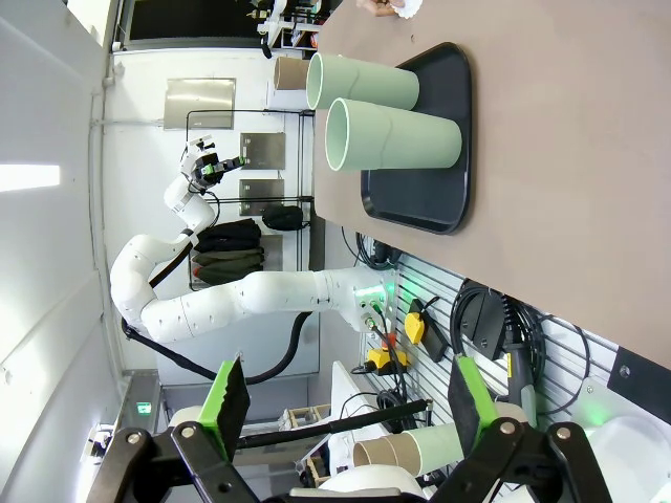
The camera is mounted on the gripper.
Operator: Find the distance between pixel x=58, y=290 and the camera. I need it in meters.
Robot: about 2.647m
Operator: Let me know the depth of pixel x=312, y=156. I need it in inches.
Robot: about 172.8in
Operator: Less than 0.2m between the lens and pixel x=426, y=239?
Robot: nope
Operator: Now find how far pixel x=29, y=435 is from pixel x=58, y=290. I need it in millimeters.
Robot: about 1333mm
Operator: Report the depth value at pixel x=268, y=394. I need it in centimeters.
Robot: about 472.8cm
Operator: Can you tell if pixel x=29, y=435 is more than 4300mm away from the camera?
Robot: nope
